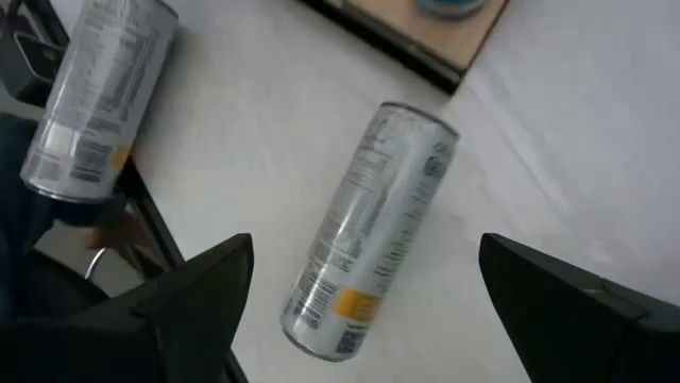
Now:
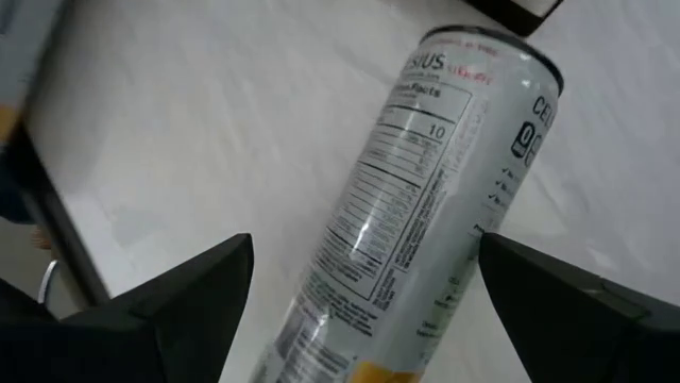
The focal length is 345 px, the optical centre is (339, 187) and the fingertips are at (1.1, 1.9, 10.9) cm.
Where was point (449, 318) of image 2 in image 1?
[397, 266]
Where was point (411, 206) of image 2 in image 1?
[370, 202]
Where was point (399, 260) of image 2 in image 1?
[364, 231]
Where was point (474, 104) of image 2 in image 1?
[403, 147]
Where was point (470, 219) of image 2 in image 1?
[403, 209]
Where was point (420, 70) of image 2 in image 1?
[375, 128]
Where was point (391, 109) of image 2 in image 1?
[361, 148]
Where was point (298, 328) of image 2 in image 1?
[310, 272]
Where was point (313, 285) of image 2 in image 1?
[319, 248]
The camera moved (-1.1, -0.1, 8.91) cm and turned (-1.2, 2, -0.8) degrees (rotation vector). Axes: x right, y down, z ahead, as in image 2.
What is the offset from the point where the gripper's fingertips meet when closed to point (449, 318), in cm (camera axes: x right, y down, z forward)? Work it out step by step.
In image 1: (397, 266)
Lens distortion: small
Corrected for the turn = (397, 266) rotated by (1.2, -2, 0.8) degrees = (383, 259)
Shift in x = 383 - 449 = -66 px
Pixels from centre = 383 - 339 = 44 px
Depth = (focal length * move right - pixels from centre * move ahead) / shift = (345 * (-1.1) - 44 * 8.91) / (-66) = (-379.5 - 392.04) / (-66) = -771.54 / (-66) = 11.7 cm
Right of the camera = (x - centre x) * depth / focal length = (449 - 339) * 11.7 / 345 = 3.7 cm
Down from the camera = (y - centre y) * depth / focal length = (318 - 187) * 11.7 / 345 = 4.4 cm
Offset = (right, down, depth) - fingertips = (3.7, 4.4, 11.7) - (1.1, 1.9, 10.9) = (2.6, 2.5, 0.8) cm
Would closing now pinch that exact spot? no
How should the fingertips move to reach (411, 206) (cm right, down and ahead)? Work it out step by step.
In image 1: (370, 202)
Lens distortion: small
Corrected for the turn = (370, 202) rotated by (1.2, -2, 0.8) degrees = (358, 195)
Shift in x = 358 - 411 = -53 px
Pixels from centre = 358 - 339 = 19 px
Depth = (focal length * move right - pixels from centre * move ahead) / shift = (345 * (-1.1) - 19 * 8.91) / (-53) = (-379.5 - 169.29) / (-53) = -548.79 / (-53) = 10.4 cm
Right of the camera = (x - centre x) * depth / focal length = (411 - 339) * 10.4 / 345 = 2.2 cm
Down from the camera = (y - centre y) * depth / focal length = (206 - 187) * 10.4 / 345 = 0.6 cm
Offset = (right, down, depth) - fingertips = (2.2, 0.6, 10.4) - (1.1, 1.9, 10.9) = (1.1, -1.3, -0.5) cm
Would closing now pinch that exact spot? maybe
